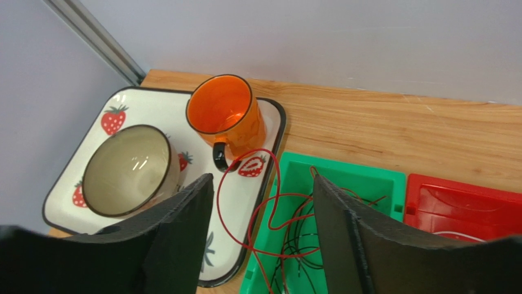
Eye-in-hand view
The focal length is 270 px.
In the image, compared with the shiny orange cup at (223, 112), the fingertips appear lower.
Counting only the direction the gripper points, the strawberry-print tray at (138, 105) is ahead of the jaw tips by 0.29 metres.
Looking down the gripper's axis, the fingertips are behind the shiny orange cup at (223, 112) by 0.21 metres.
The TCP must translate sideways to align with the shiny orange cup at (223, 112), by 0.06 metres left.
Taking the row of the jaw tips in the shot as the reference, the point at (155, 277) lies below it.
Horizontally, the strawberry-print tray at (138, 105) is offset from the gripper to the left.
